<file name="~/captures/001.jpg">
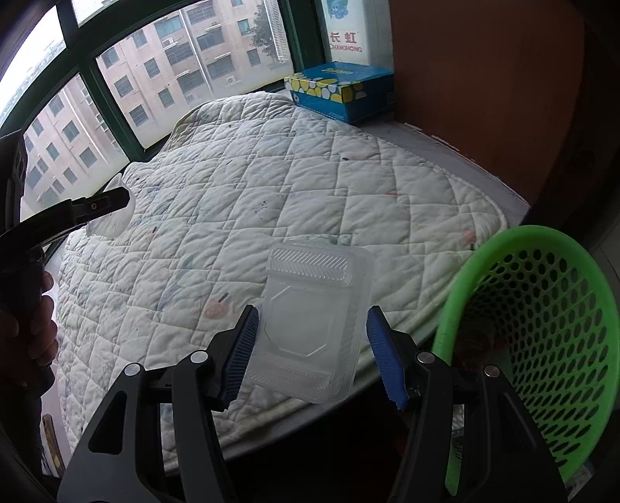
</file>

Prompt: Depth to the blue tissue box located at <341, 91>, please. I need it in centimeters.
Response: 33.6 centimeters.

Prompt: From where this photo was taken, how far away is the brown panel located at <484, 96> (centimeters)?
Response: 20.5 centimeters.

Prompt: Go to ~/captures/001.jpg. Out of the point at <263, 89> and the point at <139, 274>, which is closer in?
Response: The point at <139, 274>.

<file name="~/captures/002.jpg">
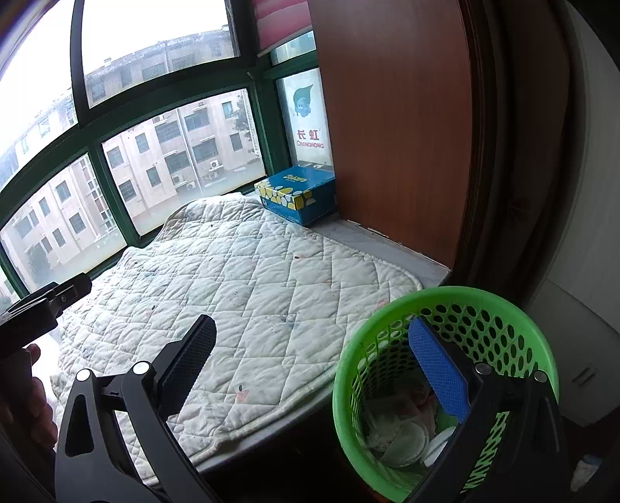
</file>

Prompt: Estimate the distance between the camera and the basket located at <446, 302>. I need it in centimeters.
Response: 27.3 centimeters.

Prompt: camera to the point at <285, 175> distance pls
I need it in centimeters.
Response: 66.1 centimeters.

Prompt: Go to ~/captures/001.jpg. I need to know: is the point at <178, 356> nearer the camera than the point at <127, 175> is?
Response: Yes.

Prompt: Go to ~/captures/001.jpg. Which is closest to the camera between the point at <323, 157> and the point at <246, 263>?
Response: The point at <246, 263>.

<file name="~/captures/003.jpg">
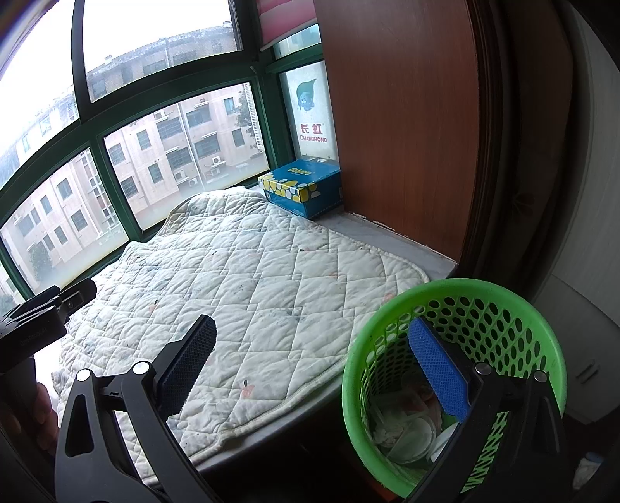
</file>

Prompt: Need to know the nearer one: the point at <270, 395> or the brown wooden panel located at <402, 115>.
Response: The point at <270, 395>.

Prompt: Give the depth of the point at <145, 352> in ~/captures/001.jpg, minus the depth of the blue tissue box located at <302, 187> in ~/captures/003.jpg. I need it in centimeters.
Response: -29.4 centimeters.

